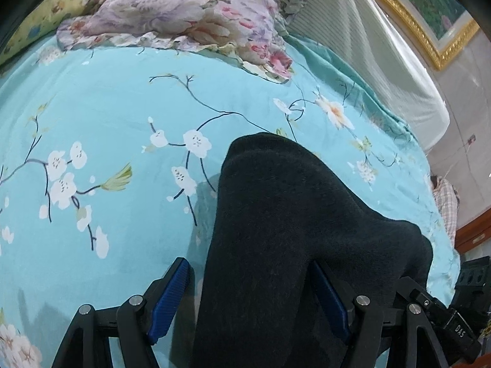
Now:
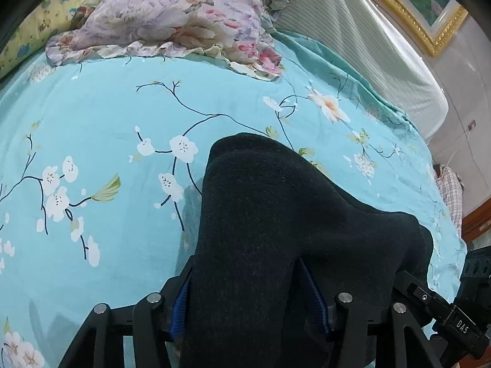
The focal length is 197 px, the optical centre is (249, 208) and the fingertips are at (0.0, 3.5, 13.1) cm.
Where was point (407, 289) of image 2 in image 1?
[409, 295]
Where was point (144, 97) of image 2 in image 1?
[157, 88]
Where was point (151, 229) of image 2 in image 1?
[162, 222]
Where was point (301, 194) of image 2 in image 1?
[320, 197]
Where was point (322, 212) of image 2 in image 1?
[335, 213]
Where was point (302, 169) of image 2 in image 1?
[321, 172]
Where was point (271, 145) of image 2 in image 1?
[293, 147]
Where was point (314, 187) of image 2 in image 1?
[332, 191]
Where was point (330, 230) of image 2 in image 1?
[344, 234]
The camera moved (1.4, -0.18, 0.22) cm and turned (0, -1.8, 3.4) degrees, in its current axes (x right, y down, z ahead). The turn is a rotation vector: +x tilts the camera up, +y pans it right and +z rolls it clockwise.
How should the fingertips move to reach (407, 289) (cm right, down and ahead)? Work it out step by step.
Match in image 1: (409, 295)
Lens distortion: too large to triangulate
Depth by eye ≈ 12.3 cm
Right of the camera ≈ 14.3 cm
Down from the camera ≈ 7.3 cm
Offset = (right, down, depth) - fingertips = (14.3, 7.3, 12.3) - (0.0, 3.5, 13.1) = (14.3, 3.8, -0.8) cm
Would closing now pinch that exact spot? no
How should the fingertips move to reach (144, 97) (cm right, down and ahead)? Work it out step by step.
Match in image 1: (157, 88)
Lens distortion: too large to triangulate
Depth by eye ≈ 17.2 cm
Right of the camera ≈ -11.8 cm
Down from the camera ≈ -12.6 cm
Offset = (right, down, depth) - fingertips = (-11.8, -12.6, 17.2) - (0.0, 3.5, 13.1) = (-11.8, -16.1, 4.1) cm
Would closing now pinch that exact spot? no
